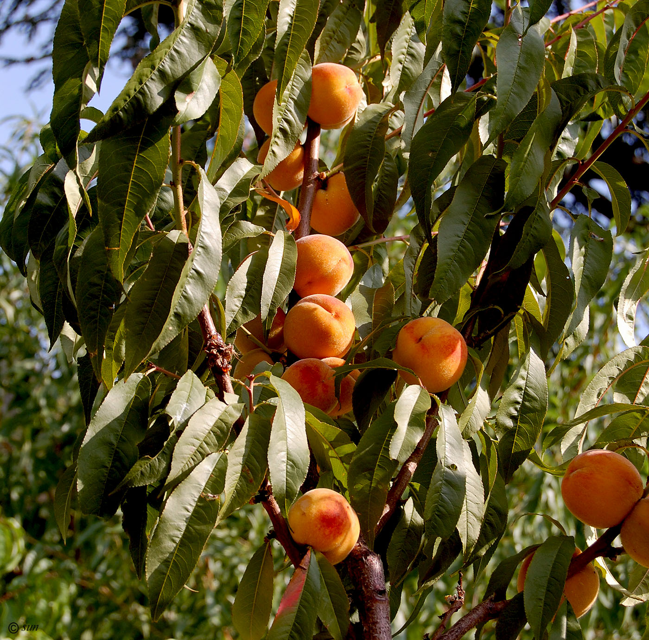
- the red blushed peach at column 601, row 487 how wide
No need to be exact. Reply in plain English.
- Just about 3 inches.
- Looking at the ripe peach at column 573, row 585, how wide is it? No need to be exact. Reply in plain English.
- roughly 3 inches
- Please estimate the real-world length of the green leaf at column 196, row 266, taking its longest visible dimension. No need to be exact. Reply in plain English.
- 5 inches end to end.
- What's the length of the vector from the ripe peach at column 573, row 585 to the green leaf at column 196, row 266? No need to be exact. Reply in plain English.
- 17 inches
